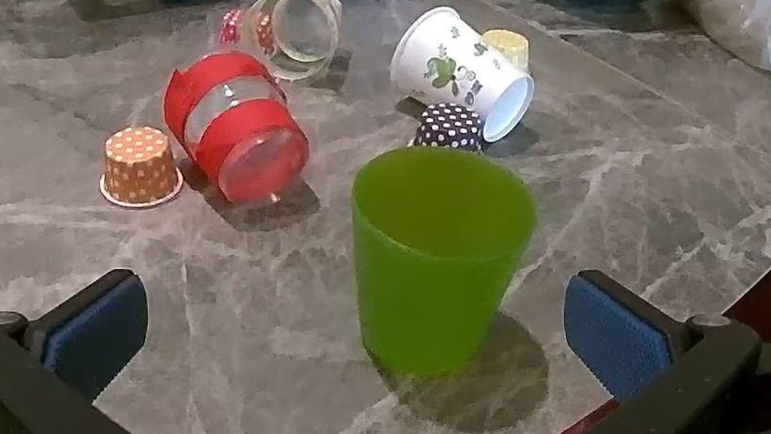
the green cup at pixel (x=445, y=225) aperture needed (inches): 2.5
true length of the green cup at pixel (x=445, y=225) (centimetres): 10.0
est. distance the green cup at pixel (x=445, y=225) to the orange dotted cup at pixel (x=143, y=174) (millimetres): 175
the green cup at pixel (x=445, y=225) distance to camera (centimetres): 30.6
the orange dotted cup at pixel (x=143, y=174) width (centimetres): 4.2
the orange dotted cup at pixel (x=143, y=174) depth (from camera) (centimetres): 37.9
